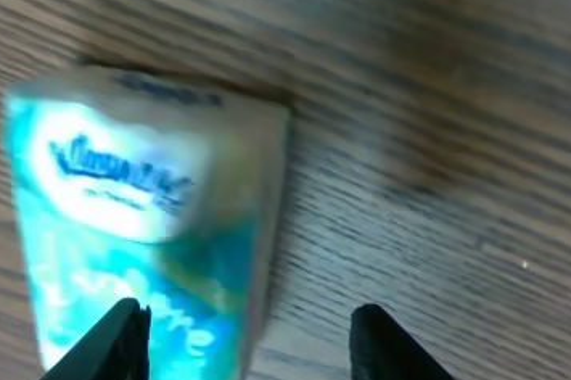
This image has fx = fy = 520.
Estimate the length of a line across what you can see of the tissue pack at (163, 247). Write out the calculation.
Physical size ~ 5.5 cm
Endpoints: (19, 229), (271, 262)
Size in pixels = sqrt((271 - 19)**2 + (262 - 229)**2) = 254 px
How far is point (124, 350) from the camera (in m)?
0.078
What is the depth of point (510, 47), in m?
0.094
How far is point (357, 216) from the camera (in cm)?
11.7
